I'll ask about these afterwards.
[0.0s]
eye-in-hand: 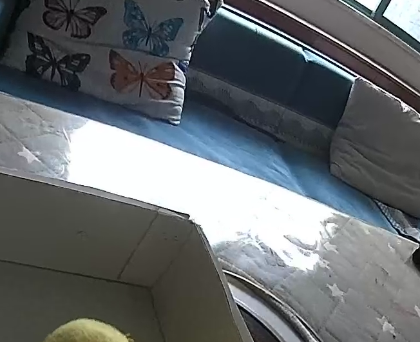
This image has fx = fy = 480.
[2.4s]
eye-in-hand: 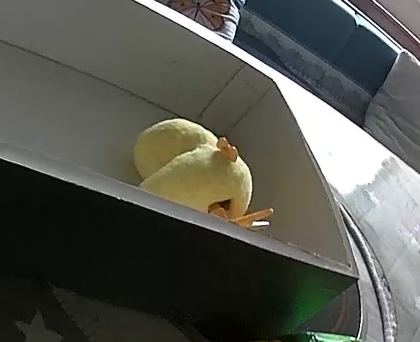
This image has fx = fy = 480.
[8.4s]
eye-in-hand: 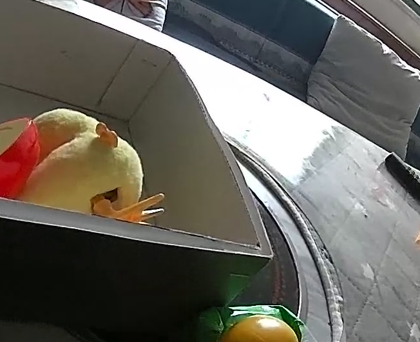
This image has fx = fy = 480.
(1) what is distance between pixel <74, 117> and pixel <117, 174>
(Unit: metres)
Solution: Roughly 0.04 m.
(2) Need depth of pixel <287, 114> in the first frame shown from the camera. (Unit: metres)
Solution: Roughly 1.96 m.
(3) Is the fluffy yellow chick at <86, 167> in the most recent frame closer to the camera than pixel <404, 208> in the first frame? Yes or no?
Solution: Yes.
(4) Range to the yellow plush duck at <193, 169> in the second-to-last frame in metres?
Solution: Roughly 0.24 m.
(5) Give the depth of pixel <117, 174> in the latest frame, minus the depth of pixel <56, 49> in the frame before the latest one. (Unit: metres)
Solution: -0.10 m.
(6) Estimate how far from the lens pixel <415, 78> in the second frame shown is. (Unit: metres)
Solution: Roughly 1.95 m.
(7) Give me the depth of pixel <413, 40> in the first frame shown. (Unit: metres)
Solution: Roughly 2.75 m.
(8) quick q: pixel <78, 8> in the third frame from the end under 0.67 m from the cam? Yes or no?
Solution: No.
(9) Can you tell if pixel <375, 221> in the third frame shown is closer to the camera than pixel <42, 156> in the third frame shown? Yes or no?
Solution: No.
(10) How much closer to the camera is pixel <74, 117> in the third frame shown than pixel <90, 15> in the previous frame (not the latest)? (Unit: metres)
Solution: 0.07 m.
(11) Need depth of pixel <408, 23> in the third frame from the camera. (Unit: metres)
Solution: Roughly 2.72 m.
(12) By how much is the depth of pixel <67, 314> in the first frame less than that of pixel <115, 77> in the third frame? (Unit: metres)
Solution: 0.05 m.
